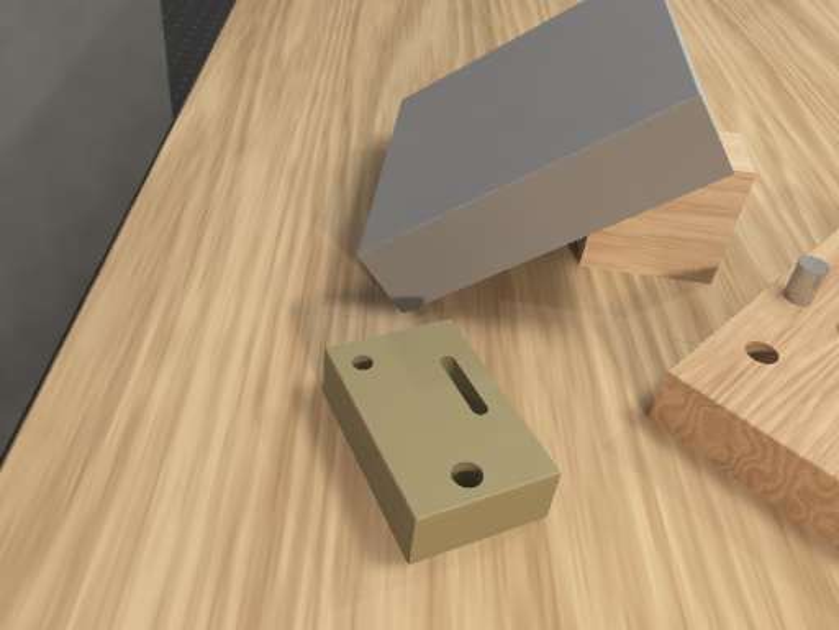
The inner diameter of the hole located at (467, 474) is 0.5 inches.
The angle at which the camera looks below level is 40°.
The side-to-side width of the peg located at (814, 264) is 0.6 inches.
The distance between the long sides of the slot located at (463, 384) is 0.3 inches.
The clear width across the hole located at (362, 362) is 0.3 inches.
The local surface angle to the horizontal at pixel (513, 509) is 90°.
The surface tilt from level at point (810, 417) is 0°.
